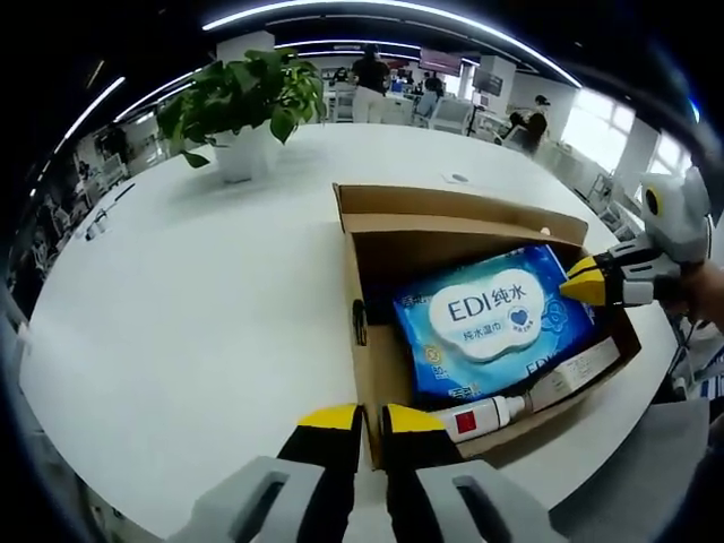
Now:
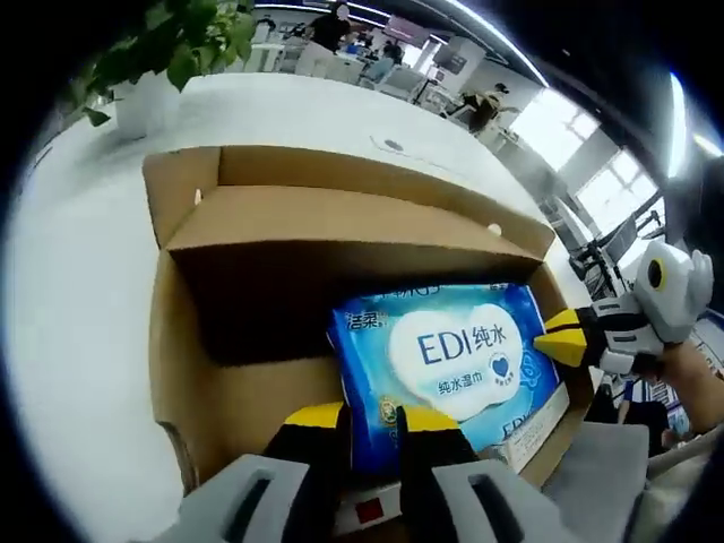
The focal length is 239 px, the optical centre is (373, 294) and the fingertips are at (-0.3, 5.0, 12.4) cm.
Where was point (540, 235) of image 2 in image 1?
[577, 227]
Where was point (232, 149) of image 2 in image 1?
[346, 188]
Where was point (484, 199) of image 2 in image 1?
[535, 210]
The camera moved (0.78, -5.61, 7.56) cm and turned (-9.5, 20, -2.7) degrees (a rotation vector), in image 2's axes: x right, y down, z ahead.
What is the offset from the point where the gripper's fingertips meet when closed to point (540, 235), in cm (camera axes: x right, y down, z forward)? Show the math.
In image 1: (577, 227)
Lens distortion: too large to triangulate
Depth by eye ≈ 20.7 cm
Right of the camera ≈ 18.1 cm
Down from the camera ≈ -6.4 cm
From the fingertips = (right, down, depth) - fingertips = (18.1, -6.4, 20.7) - (-0.3, 5.0, 12.4) = (18.4, -11.4, 8.3) cm
Between the fingers? no
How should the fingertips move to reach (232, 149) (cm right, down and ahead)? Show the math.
In image 1: (346, 188)
Lens distortion: too large to triangulate
Depth by eye ≈ 15.7 cm
Right of the camera ≈ -12.6 cm
Down from the camera ≈ -13.0 cm
From the fingertips = (right, down, depth) - fingertips = (-12.6, -13.0, 15.7) - (-0.3, 5.0, 12.4) = (-12.3, -18.0, 3.3) cm
Between the fingers? no
